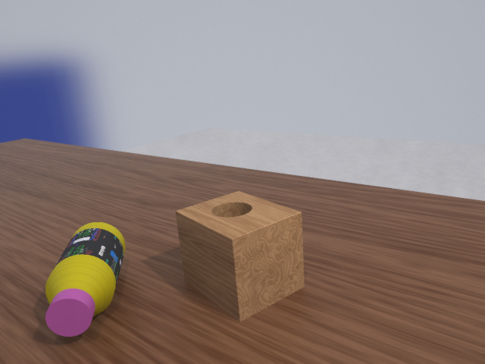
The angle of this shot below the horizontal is 17 deg.
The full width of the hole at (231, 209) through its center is 3 cm.
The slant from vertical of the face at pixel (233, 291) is 0 deg.
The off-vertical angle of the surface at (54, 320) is 0 deg.
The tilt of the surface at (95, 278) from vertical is 35 deg.
